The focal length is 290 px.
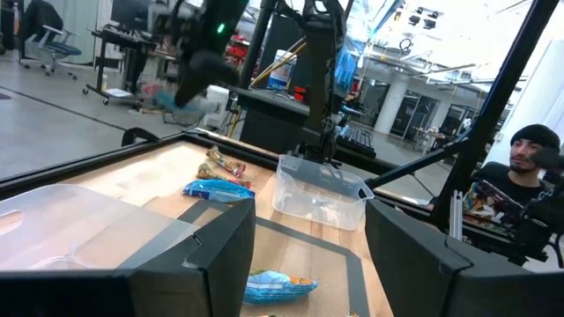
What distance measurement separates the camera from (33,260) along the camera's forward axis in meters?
0.306

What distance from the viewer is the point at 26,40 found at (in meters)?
3.773

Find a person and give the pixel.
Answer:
(519, 190)

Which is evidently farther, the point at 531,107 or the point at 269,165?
the point at 531,107

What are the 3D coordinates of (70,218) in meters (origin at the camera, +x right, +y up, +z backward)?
(-0.289, -0.078, -0.380)

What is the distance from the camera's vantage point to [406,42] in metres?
4.397

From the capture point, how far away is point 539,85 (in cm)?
280.3

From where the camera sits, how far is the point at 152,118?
3.198 metres

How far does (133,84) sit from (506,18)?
5.204m

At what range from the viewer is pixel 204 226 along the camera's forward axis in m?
0.080

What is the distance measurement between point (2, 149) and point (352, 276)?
249.1 cm

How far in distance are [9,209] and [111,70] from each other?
4212 mm

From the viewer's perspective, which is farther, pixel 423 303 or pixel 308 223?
pixel 308 223

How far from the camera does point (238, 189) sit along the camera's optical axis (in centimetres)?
56.1

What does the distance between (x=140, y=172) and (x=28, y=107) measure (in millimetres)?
2949

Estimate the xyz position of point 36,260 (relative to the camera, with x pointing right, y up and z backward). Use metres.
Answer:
(-0.270, -0.108, -0.308)

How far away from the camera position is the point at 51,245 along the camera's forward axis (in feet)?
1.085
